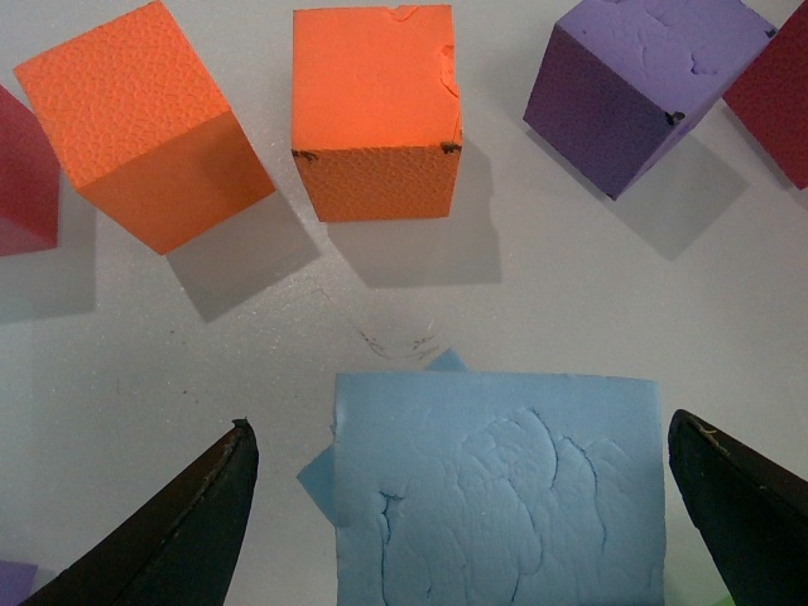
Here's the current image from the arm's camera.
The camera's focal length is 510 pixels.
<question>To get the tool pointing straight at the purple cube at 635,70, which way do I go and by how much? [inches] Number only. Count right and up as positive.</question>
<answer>3.0, 2.1</answer>
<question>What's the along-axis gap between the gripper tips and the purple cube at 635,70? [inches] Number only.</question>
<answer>4.8</answer>
